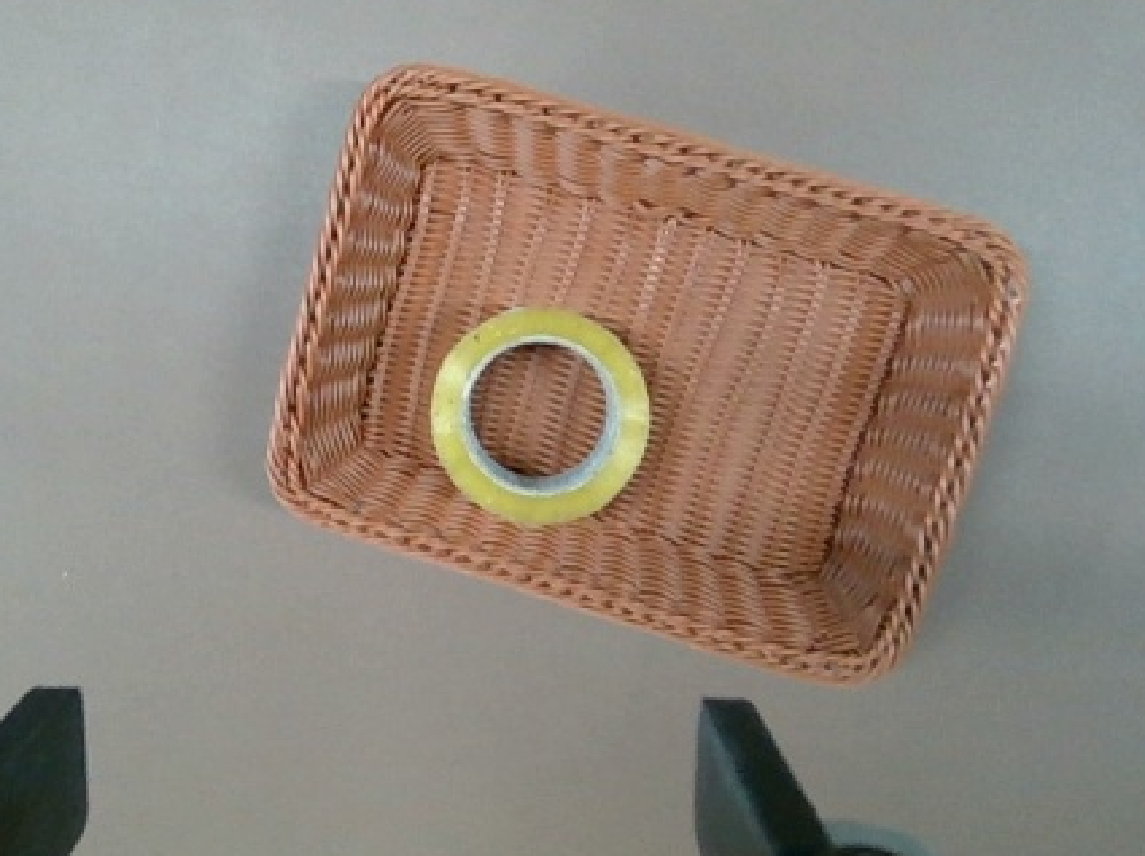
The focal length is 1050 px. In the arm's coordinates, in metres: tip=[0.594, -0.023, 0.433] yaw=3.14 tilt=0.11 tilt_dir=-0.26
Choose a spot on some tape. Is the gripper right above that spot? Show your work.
Tape: pixel (537, 415)
Where the gripper would land: (520, 422)
Error right in the picture ≈ 0.010 m
Error up in the picture ≈ 0.004 m
Picture right, in the arm's axes = (cos(yaw), sin(yaw)) = (cos(3.14), sin(3.14)) = (-1.000, 0.002)
Picture up, in the arm's axes = (-sin(yaw), cos(yaw)) = (-0.002, -1.000)
Move = error right · picture right + error up · picture up = 0.010 · (-1.000, 0.002) + 0.004 · (-0.002, -1.000) = (-0.010, -0.004) m
New position = tip + move = (0.594, -0.023) + (-0.010, -0.004) = (0.584, -0.027) m
Distance to move = √((-0.010)² + (-0.004)²) = 0.011 m
Lined up (within 0.02 m)? 0.011 < 0.02, so yes
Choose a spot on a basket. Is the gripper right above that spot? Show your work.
Basket: pixel (949, 445)
Where the gripper would land: (520, 422)
Error right in the picture ≈ 0.213 m
Error up in the picture ≈ -0.005 m
Picture right, in the arm's axes = (cos(yaw), sin(yaw)) = (cos(3.14), sin(3.14)) = (-1.000, 0.002)
Picture up, in the arm's axes = (-sin(yaw), cos(yaw)) = (-0.002, -1.000)
Move = error right · picture right + error up · picture up = 0.213 · (-1.000, 0.002) + (-0.005) · (-0.002, -1.000) = (-0.213, 0.005) m
New position = tip + move = (0.594, -0.023) + (-0.213, 0.005) = (0.381, -0.018) m
Distance to move = √((-0.213)² + 0.005²) = 0.213 m
Lined up (within 0.02 m)? 0.213 ≥ 0.02, so no
